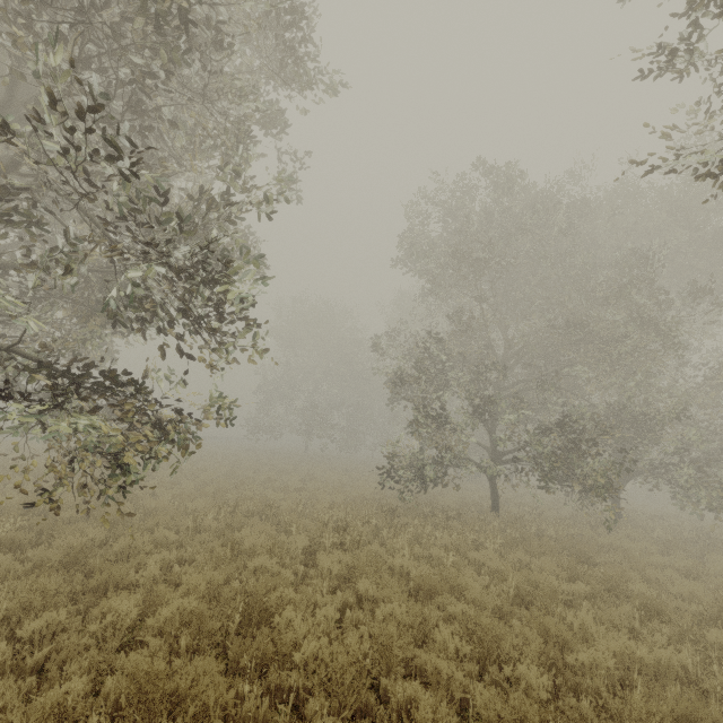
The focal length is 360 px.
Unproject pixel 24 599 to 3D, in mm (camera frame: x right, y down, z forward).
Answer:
(-4351, 3068, 4664)

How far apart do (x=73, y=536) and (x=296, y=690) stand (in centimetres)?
563

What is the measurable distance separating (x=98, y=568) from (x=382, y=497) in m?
10.8

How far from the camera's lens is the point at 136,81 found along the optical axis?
4.95 m

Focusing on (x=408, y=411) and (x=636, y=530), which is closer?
(x=636, y=530)

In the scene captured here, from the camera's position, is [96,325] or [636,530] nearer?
[96,325]

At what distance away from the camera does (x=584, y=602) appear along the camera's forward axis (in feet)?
23.1

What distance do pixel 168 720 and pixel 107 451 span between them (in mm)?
4012

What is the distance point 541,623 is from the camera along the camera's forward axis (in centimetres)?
543

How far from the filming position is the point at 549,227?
45.0 ft

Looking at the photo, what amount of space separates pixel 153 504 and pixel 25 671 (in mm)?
6778

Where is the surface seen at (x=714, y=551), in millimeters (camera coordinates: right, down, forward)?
(11612, 6261, 11891)

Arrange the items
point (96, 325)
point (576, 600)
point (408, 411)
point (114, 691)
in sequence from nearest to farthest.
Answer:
point (114, 691)
point (576, 600)
point (96, 325)
point (408, 411)

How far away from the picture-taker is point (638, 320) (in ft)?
39.2

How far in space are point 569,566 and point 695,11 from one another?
9.83 m

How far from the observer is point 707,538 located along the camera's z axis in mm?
13500

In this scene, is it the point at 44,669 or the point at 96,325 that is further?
the point at 96,325

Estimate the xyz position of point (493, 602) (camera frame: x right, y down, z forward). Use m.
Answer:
(2.40, 4.41, 6.61)

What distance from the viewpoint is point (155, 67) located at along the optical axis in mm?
4691

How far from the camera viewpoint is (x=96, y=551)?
279 inches

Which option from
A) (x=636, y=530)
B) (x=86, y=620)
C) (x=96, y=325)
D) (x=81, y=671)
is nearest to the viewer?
(x=81, y=671)

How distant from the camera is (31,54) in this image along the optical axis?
4.84 meters
